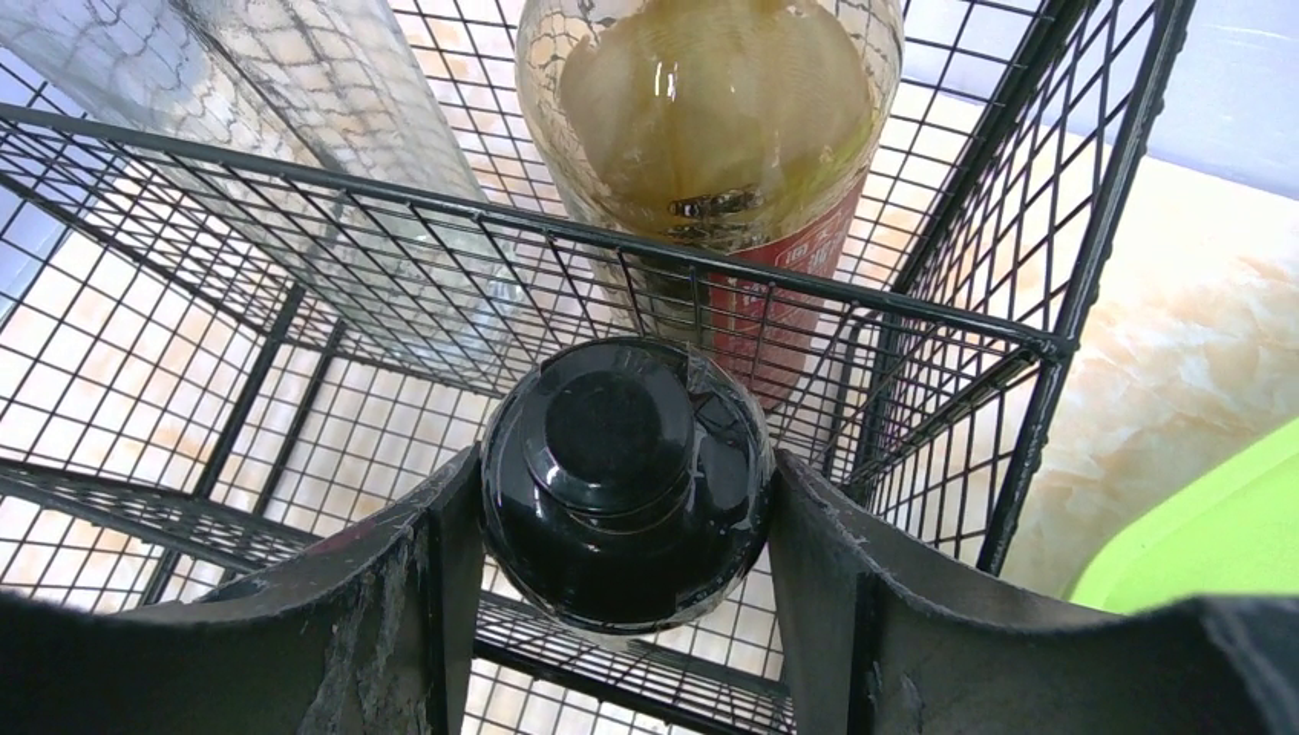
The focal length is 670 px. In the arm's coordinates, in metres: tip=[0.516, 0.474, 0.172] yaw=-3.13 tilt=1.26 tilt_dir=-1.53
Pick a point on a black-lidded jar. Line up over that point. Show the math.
Black-lidded jar: at (628, 466)
Going straight down, the gripper lands at: (632, 463)
Gap right in the picture ≈ 0.004 m
Gap up in the picture ≈ -0.011 m
Picture right, in the arm's axes = (cos(yaw), sin(yaw)) = (cos(-3.13), sin(-3.13)) = (-1.000, -0.012)
Picture up, in the arm's axes = (-sin(yaw), cos(yaw)) = (0.012, -1.000)
Move = gap right * picture right + gap up * picture up = 0.004 * (-1.000, -0.012) + (-0.011) * (0.012, -1.000) = (-0.004, 0.011) m
New position = tip + move = (0.516, 0.474) + (-0.004, 0.011) = (0.512, 0.485) m
Length of the move = sqrt((-0.004)^2 + 0.011^2) = 0.012 m
Lined up to begin with (within 0.02 m)? 0.012 < 0.02, so yes
